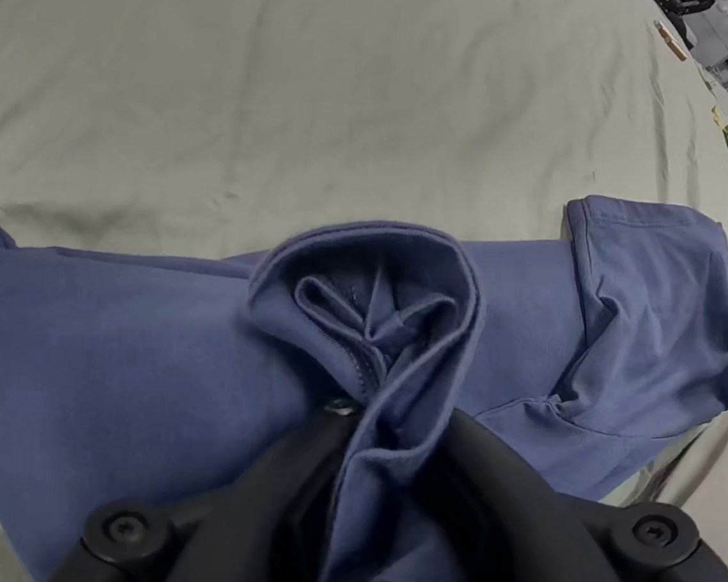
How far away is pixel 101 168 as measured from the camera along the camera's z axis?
4.46 inches

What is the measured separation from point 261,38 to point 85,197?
0.372ft

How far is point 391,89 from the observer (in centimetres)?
16.4

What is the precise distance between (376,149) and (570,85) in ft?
0.655

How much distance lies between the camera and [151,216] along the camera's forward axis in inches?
4.73

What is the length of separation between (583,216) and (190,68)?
222mm

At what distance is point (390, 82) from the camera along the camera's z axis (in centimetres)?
16.5

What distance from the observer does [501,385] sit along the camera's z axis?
0.497ft

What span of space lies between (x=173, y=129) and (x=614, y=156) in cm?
29.5

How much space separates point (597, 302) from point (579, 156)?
0.359ft

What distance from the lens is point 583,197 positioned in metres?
0.199

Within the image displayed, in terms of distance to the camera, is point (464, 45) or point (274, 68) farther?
point (464, 45)

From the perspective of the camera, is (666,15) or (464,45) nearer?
(464,45)

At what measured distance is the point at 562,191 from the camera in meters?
0.191

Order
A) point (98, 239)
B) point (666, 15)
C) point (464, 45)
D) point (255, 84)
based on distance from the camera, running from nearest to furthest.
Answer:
1. point (98, 239)
2. point (255, 84)
3. point (464, 45)
4. point (666, 15)

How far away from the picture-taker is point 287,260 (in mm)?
119

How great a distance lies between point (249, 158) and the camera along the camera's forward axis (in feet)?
0.441

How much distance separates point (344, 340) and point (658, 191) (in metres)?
0.301

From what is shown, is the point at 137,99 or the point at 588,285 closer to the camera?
the point at 137,99

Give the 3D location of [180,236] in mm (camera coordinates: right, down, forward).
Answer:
(-69, -18, 124)

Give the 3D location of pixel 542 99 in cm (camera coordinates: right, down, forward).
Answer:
(12.4, -13.0, 20.6)

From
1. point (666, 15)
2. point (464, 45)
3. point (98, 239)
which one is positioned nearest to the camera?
point (98, 239)

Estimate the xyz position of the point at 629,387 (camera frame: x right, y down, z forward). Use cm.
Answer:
(14.5, 6.1, 16.4)
